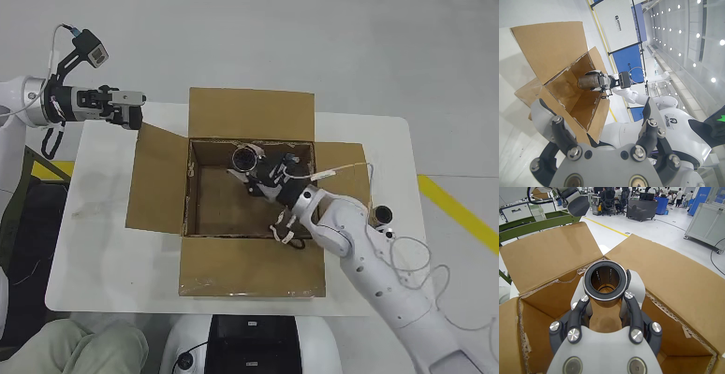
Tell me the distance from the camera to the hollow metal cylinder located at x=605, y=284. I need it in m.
Somewhere near 0.13m.
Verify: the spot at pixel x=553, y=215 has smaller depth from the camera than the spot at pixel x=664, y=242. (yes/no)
Yes
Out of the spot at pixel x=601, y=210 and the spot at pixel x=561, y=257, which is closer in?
That's the spot at pixel x=561, y=257.
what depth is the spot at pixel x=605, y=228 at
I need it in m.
Around 2.57m.
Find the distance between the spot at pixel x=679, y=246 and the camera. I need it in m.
Estimated at 1.87m.
